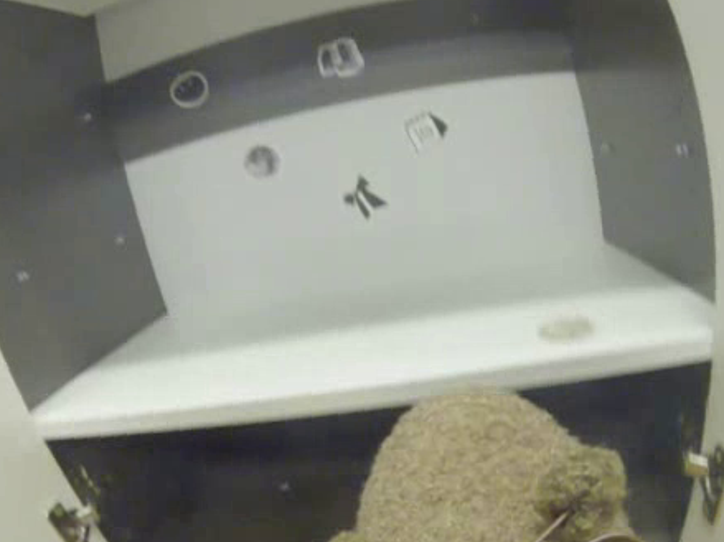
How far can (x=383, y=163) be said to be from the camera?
1.753 feet

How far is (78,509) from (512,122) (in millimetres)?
569

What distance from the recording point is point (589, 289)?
398mm

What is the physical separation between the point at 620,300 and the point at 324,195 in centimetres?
31.9

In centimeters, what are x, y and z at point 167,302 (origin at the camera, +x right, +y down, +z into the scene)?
(-23.2, 3.6, 60.0)

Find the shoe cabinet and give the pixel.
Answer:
[365,348]

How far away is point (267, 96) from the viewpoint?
0.527 m

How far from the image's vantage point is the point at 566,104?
1.621ft

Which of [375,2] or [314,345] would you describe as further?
[375,2]

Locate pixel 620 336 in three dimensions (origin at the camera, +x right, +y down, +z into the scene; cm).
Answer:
(16.2, 4.1, 29.9)

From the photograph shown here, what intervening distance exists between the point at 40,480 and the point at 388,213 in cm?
43.0

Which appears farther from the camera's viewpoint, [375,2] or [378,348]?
[375,2]

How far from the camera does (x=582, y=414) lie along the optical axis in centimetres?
51.4

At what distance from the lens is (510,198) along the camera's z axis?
52.7cm

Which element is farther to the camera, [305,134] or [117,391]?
[305,134]

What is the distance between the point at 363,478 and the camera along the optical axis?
492 millimetres

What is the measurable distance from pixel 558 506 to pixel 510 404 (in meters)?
0.049

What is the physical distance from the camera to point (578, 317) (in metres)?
0.346
